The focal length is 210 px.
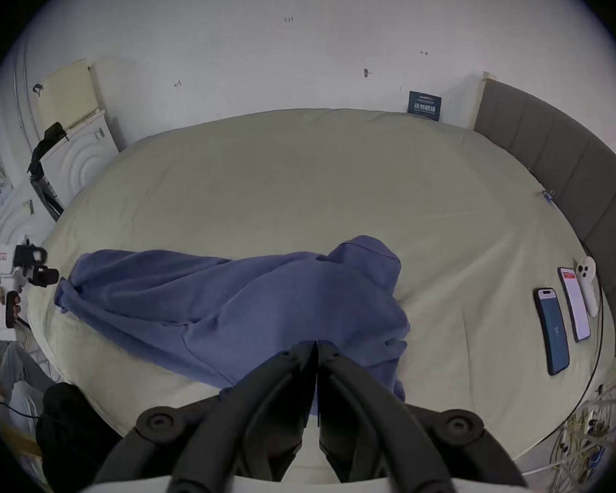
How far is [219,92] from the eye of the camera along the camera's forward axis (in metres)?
0.81

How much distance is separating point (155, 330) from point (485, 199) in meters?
0.61

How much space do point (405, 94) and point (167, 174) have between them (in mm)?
1045

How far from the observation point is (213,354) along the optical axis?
0.17m

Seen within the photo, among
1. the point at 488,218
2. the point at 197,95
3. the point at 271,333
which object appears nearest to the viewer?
the point at 271,333

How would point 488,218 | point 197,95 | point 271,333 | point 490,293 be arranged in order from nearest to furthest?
point 271,333, point 490,293, point 488,218, point 197,95

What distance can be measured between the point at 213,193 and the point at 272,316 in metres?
0.30

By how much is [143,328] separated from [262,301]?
0.556ft

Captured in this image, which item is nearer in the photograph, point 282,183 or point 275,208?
point 275,208

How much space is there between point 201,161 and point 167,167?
0.14m

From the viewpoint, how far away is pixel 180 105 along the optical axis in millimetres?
841

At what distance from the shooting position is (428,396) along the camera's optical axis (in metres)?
0.15

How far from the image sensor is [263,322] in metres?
0.17

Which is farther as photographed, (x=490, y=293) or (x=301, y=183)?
(x=301, y=183)

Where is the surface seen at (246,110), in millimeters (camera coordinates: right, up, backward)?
(-322, 700, -882)

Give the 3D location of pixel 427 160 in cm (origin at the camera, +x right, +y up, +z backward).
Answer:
(29.1, 21.5, -42.3)

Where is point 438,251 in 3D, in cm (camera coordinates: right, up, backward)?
(18.8, -0.6, -25.8)

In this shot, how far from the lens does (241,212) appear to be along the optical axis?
329 millimetres

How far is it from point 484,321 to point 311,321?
0.23m

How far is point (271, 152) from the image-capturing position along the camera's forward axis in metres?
0.47

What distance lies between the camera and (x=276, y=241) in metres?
0.28

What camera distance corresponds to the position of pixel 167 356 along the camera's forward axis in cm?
17.3

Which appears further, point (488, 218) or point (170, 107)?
point (170, 107)
